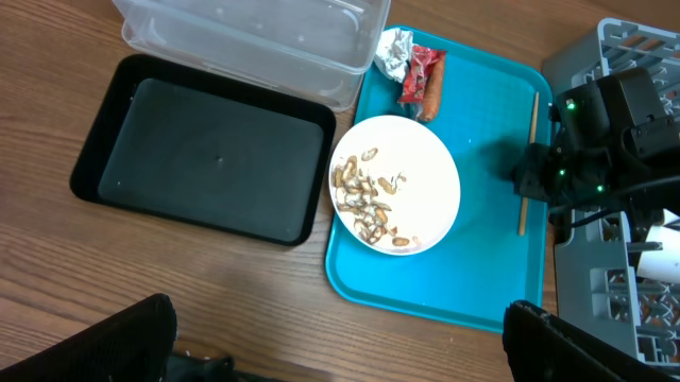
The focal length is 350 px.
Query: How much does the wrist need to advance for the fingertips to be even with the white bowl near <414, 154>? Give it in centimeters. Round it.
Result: 38 centimeters
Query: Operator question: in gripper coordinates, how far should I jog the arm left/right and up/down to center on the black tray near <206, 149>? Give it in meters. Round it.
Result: left by 0.17 meters, then down by 0.07 meters
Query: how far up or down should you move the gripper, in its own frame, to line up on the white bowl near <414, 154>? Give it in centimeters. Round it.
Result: down by 9 centimeters
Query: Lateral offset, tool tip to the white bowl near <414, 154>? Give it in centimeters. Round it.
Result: right by 10 centimeters
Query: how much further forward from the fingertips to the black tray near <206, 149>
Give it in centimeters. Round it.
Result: 35 centimeters
